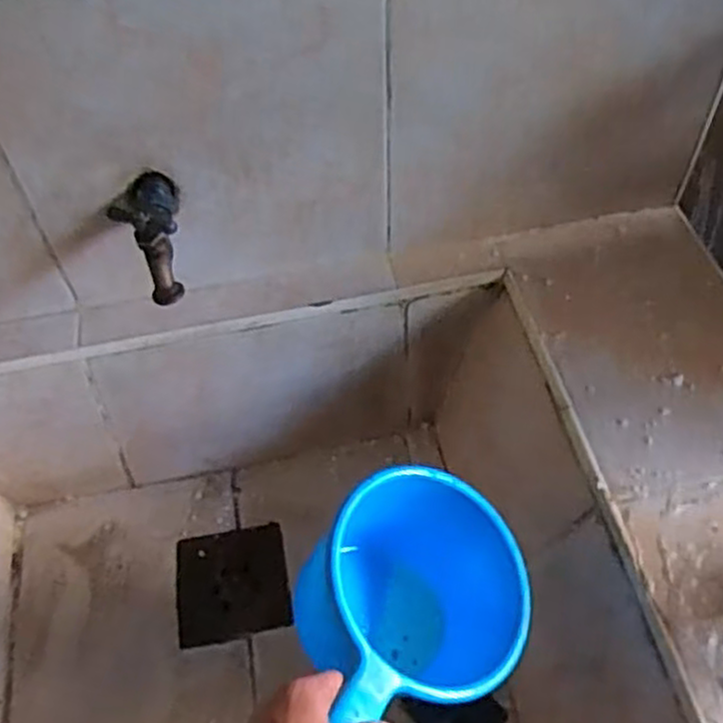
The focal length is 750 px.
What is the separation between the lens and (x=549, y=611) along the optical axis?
63.2 centimetres

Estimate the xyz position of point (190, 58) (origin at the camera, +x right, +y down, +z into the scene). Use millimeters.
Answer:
(-126, -222, 552)

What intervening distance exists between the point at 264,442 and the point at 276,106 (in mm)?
365

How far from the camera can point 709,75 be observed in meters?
0.67

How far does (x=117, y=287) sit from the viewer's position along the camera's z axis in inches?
27.78

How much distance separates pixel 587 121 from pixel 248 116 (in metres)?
0.30

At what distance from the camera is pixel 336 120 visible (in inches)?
24.38

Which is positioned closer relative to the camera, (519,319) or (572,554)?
(572,554)

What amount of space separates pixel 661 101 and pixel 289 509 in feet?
1.77

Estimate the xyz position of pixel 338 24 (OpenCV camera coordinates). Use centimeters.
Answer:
(-1.7, -24.7, 55.2)

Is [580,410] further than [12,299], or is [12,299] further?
[12,299]

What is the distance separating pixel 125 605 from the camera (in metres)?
0.74

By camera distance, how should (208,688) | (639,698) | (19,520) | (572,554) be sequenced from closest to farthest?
1. (639,698)
2. (572,554)
3. (208,688)
4. (19,520)

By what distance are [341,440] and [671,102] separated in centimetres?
45.9

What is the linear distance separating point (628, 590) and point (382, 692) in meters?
0.21

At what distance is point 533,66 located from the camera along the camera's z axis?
0.61 metres

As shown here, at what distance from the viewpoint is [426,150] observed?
2.171 ft

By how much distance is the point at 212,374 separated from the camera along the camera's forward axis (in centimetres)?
75.8

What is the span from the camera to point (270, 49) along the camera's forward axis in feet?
1.83

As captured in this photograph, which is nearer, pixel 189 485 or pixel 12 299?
pixel 12 299

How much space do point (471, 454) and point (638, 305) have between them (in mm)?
215

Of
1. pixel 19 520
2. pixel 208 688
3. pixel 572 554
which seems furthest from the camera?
pixel 19 520

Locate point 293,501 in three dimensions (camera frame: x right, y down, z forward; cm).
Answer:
(-7.4, 15.1, 81.0)
